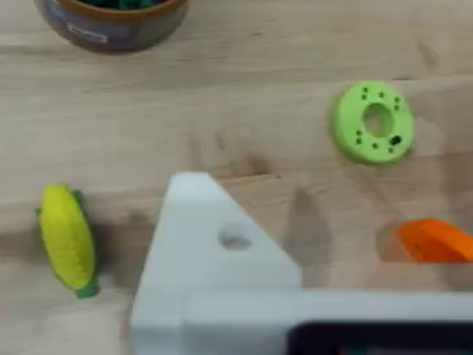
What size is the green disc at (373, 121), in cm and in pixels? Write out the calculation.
Physical size ≈ 8.7 cm
Edges: (373, 81), (373, 162)
Size in the image = 162 - 81 = 81 px
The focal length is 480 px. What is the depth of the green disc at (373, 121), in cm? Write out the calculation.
Distance from the camera = focal length × physical size / size in the image = 480 × 8.7 / 81 = 51.6 cm
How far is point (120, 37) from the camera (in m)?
0.41
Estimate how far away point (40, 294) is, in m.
0.38
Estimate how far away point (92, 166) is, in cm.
41.5
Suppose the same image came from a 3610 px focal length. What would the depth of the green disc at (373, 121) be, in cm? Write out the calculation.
Distance from the camera = focal length × physical size / size in the image = 3610 × 8.7 / 81 = 387.7 cm
